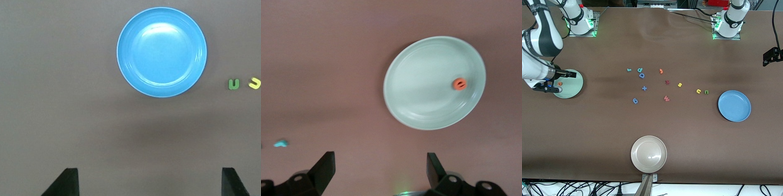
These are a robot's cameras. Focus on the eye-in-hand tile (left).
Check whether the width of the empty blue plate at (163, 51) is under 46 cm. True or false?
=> True.
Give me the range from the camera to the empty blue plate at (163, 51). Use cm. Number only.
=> 55.1
